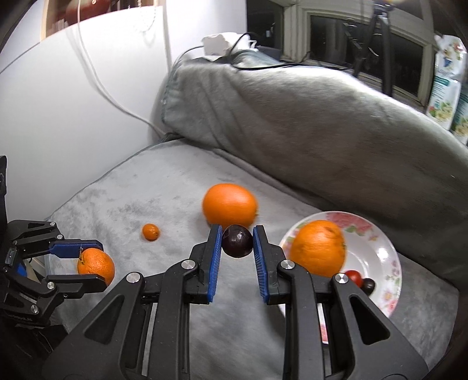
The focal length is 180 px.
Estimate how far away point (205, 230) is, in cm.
25.1
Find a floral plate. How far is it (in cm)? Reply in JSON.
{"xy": [380, 251], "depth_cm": 17.4}
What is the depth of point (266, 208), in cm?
27.8
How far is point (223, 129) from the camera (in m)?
0.341
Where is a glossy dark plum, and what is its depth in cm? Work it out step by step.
Position in the image: (237, 240)
Edges: (237, 224), (237, 258)
Size in pixels = 258 - 224 = 34 px
Physical size ≈ 2.3 cm
Depth = focal length × physical size / size in pixels = 180 × 2.3 / 34 = 12.2 cm
